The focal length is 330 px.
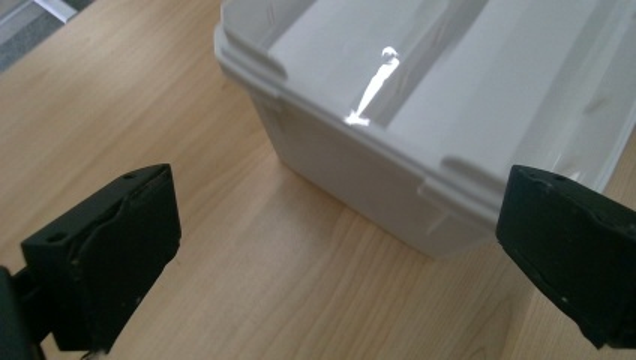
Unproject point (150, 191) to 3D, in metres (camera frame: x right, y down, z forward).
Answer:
(-0.038, 0.003, 0.074)

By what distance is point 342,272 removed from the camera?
0.786 feet

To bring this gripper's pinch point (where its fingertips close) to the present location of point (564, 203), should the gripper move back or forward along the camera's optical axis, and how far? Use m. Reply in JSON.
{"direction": "back", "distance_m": 0.044}

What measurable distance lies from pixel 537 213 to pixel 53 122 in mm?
383

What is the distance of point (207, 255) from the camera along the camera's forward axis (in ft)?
0.819

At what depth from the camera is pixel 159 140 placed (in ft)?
0.954

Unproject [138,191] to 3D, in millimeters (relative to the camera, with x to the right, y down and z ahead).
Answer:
(-39, 2, 71)

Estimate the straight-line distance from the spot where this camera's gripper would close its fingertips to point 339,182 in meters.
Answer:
0.111

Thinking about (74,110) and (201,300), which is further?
(74,110)

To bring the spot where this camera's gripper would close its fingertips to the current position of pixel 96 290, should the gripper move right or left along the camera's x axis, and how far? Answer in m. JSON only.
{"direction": "left", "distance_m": 0.050}

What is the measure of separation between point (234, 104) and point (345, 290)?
0.190 metres

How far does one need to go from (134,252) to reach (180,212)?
20.8cm

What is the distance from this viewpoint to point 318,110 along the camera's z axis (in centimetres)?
15.4

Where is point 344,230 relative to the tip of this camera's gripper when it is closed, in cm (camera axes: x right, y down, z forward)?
(1.0, 3.6, 13.9)

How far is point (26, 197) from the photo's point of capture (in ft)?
0.906

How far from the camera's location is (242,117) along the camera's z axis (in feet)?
0.965

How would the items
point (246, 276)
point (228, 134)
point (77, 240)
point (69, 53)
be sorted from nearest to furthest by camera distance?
point (77, 240)
point (246, 276)
point (228, 134)
point (69, 53)

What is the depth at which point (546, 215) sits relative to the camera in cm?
7.2

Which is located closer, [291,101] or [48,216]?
[291,101]

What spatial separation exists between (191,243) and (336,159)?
5.54 inches

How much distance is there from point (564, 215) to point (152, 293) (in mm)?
258

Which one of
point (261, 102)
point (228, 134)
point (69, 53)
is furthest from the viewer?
point (69, 53)

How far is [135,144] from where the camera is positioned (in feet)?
0.952

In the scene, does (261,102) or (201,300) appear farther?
(201,300)

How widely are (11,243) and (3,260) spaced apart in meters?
0.013

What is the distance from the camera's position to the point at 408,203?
18.0 cm

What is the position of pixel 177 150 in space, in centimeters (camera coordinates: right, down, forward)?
(-12.4, -2.6, 28.6)
